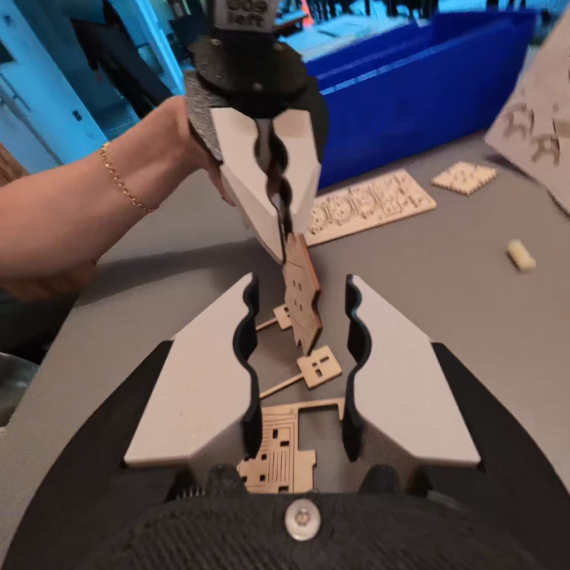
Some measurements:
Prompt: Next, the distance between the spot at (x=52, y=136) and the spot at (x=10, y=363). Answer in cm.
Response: Around 464.7 centimeters.

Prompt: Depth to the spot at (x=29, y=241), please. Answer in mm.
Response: About 306 millimeters from the camera.

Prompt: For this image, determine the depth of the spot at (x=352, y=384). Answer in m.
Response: It's 0.077 meters away.

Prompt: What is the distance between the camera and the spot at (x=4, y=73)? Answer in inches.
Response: Around 140.6 inches.

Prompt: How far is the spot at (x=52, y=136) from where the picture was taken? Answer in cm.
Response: Estimated at 390.5 centimeters.

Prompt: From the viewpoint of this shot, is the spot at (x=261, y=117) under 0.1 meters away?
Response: no

